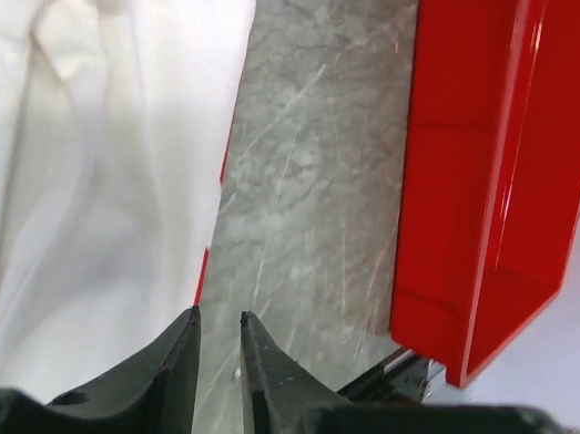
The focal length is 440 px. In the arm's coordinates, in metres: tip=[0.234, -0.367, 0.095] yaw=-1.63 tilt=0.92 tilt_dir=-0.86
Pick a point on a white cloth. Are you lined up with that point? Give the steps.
White cloth: at (57, 130)
Where the gripper would land if lowered straight down: (104, 266)
Gap right in the image: about -0.017 m
Gap up in the image: about 0.063 m
Image right, in the arm's axes = (cos(yaw), sin(yaw)) = (cos(-1.63), sin(-1.63)) = (-0.059, -0.998)
Image up, in the arm's axes = (-sin(yaw), cos(yaw)) = (0.998, -0.059)
Move = gap right * image right + gap up * image up = -0.017 * (-0.059, -0.998) + 0.063 * (0.998, -0.059) = (0.064, 0.013) m
New position = tip + move = (0.234, -0.367) + (0.064, 0.013) = (0.298, -0.354) m
Length of the move = sqrt(0.064^2 + 0.013^2) = 0.065 m
Lined up (within 0.02 m)? 0.065 >= 0.02, so no
